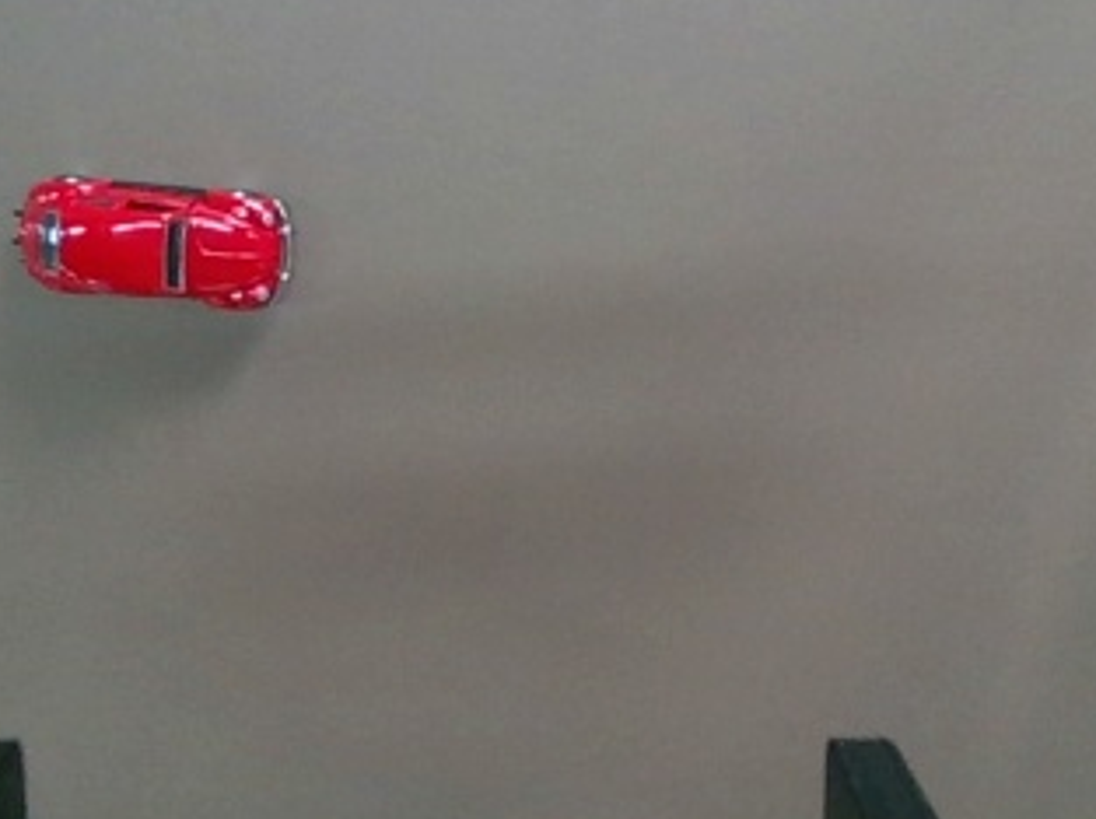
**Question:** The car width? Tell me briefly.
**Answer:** Around 4.4 cm across.

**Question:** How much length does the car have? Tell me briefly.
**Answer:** I'd say 10.3 cm.

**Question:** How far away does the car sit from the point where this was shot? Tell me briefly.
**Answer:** About 52.2 cm from the camera.

